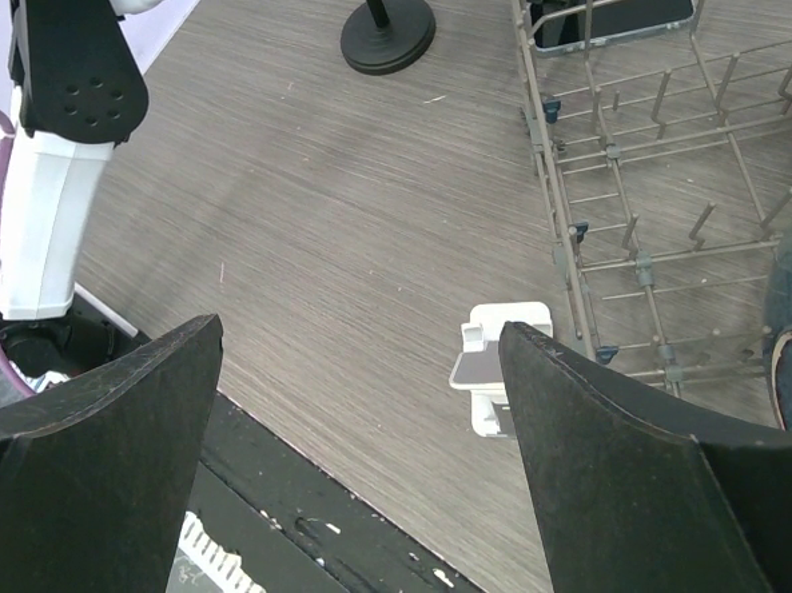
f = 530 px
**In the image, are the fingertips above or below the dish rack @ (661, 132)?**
Below.

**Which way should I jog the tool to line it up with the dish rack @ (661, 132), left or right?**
Right.

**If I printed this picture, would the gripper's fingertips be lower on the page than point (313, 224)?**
Yes.

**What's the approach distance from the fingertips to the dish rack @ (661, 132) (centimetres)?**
30.9cm.

